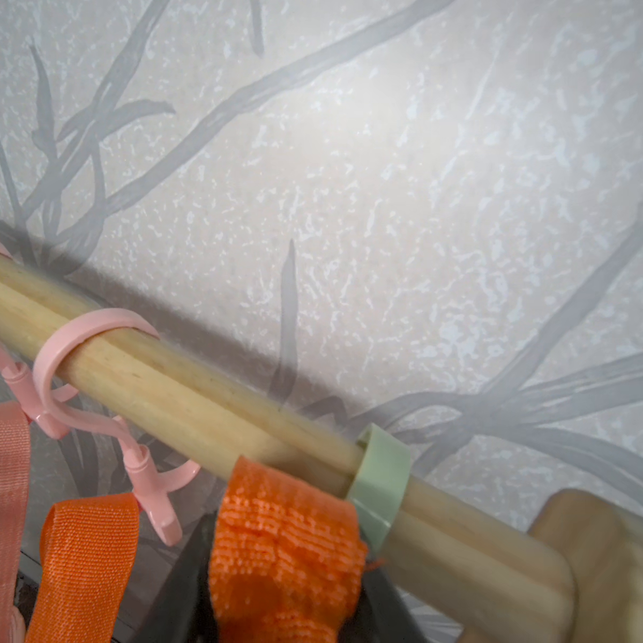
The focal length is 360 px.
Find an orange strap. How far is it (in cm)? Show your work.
Location: (288, 552)
Edges: (213, 546), (362, 573)
Size in pixels = √((362 − 213)² + (573 − 546)²) = 151 px
True size ≈ 2.9 cm
Distance from the camera = focal length × true size ÷ size in pixels = 360 × 2.9 ÷ 151 = 6.9 cm
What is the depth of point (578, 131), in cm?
27.6
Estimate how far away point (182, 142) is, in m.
0.375
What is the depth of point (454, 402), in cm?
35.2
